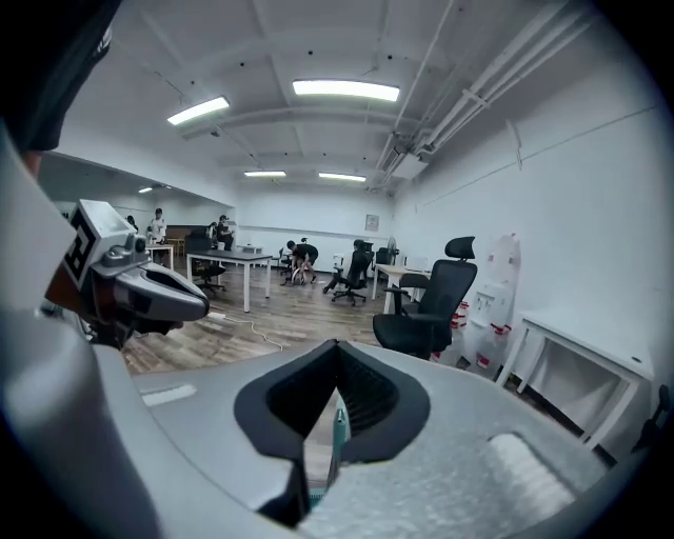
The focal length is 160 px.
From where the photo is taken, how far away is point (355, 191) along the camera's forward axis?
16.626 ft

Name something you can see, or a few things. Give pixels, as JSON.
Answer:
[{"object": "thin teal strip", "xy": [338, 436]}]

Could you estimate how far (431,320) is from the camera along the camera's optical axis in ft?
2.691

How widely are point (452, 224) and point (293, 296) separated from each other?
3.041m

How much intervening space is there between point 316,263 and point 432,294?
4481 millimetres

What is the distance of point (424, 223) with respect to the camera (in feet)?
9.881

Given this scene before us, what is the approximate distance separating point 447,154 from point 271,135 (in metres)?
3.674

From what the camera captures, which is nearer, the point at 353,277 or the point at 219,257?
the point at 219,257

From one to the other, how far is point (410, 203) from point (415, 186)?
45.4cm

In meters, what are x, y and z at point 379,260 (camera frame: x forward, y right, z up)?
(4.959, 1.372, 0.175)

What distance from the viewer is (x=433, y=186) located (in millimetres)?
2673

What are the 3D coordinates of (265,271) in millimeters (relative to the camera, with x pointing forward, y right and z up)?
(5063, -2356, -168)

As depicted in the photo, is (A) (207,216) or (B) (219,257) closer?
(B) (219,257)

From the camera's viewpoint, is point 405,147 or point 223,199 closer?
point 405,147

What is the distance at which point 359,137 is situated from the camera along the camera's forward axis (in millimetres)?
2864

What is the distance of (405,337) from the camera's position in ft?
3.194

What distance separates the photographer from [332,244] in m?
5.351

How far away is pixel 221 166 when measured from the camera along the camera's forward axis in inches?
148.62
